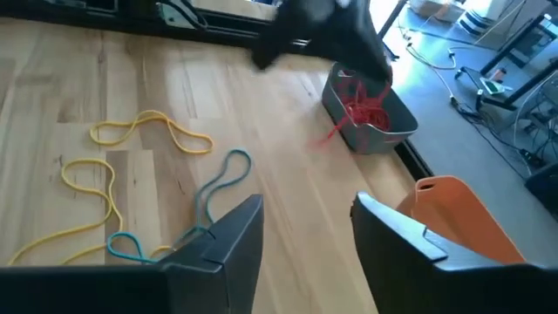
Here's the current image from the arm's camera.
L/R of the orange basket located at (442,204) w.r.t. gripper: right
the orange basket depth (from camera): 38.9 centimeters
fingers-to-orange basket vertical offset, tool frame: down by 14.3 centimeters
